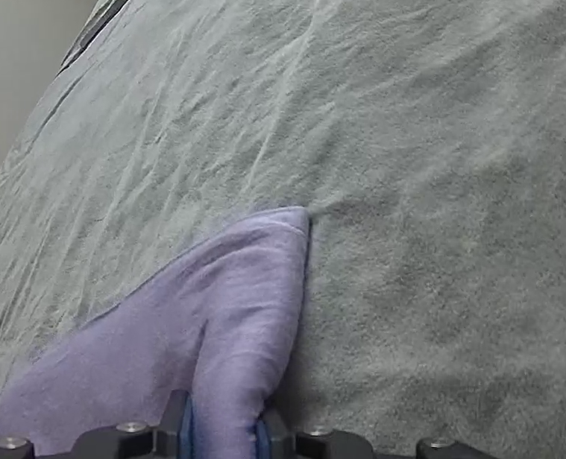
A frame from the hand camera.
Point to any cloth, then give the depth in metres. x=226, y=312, 0.155 meters
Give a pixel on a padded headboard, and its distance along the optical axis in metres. Not in frame.
